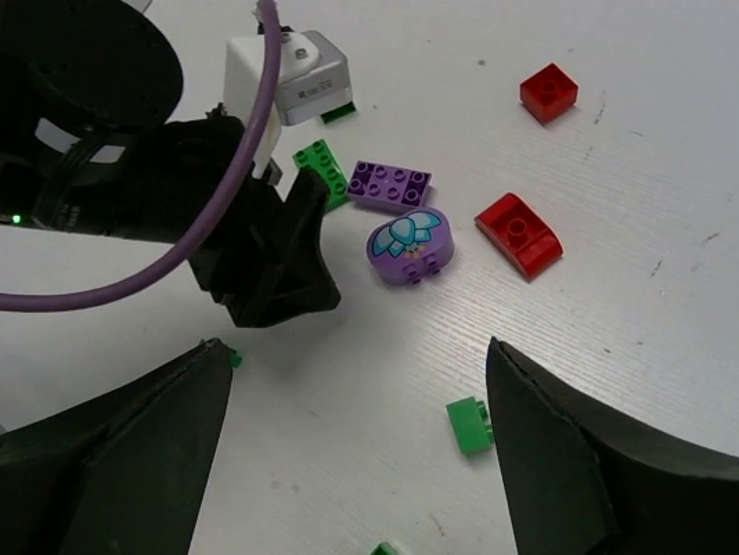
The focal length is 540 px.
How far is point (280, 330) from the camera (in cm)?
42.7
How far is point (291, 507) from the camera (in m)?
0.379
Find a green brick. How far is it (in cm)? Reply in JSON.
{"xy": [469, 425], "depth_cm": 33.9}
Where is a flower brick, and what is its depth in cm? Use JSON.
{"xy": [408, 249], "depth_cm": 39.0}
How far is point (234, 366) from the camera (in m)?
0.422
